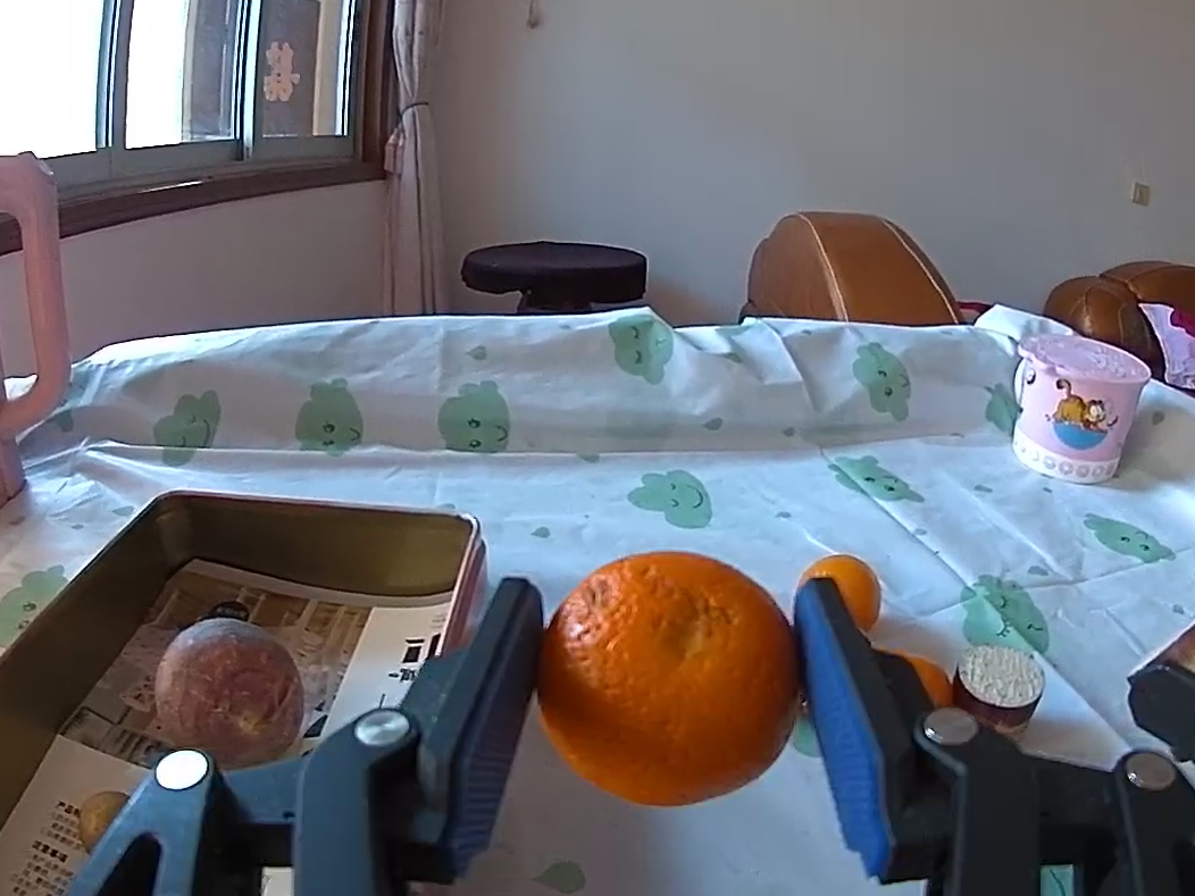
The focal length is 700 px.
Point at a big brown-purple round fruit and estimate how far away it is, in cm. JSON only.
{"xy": [228, 685], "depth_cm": 15.9}
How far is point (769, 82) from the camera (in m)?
2.305
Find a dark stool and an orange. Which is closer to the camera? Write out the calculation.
Dark stool: at (557, 275), depth ≈ 204.0 cm
Orange: at (670, 670), depth ≈ 10.1 cm
Depths: 10.1 < 204.0
Closer to the camera: orange
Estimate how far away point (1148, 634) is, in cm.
26.6
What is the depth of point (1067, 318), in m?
2.267
